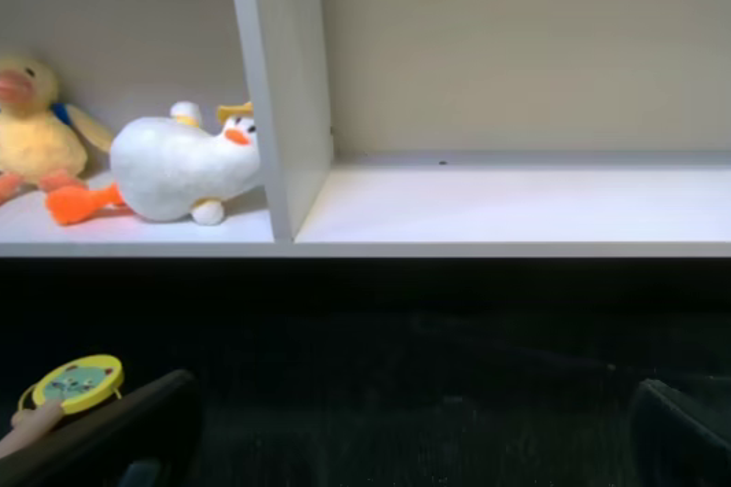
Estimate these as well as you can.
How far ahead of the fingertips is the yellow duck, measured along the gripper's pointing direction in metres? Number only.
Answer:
0.295
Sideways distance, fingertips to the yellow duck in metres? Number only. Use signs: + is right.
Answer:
-0.329
